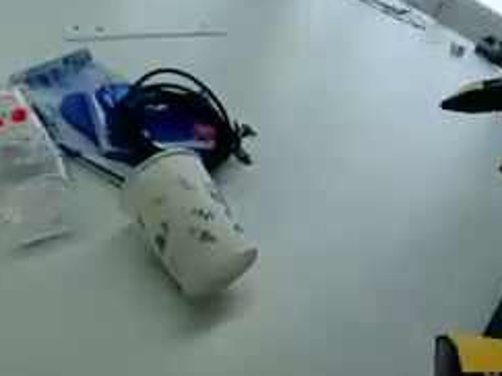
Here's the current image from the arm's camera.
how long is the thing, the paper cup
(1) 16.6 cm (2) 9.3 cm
Answer:
(2)
How distant is the bottle at (17, 155) from the paper cup at (191, 230)?
(1) 26.4 cm (2) 13.1 cm
Answer:
(2)
To pick up the paper cup, how wide is it across?
(1) 5.4 cm (2) 3.5 cm
Answer:
(1)
